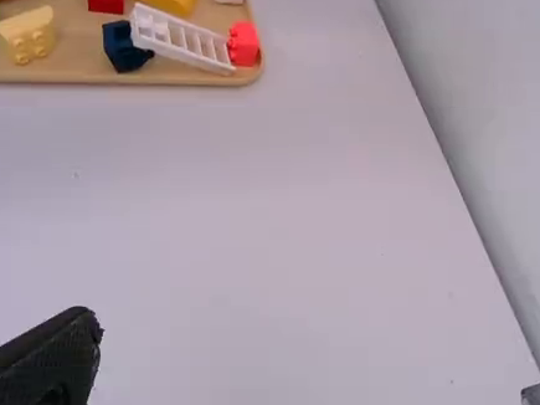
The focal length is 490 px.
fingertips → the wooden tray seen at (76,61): 42.1 centimeters
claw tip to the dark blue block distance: 39.5 centimeters
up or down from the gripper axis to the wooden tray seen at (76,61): down
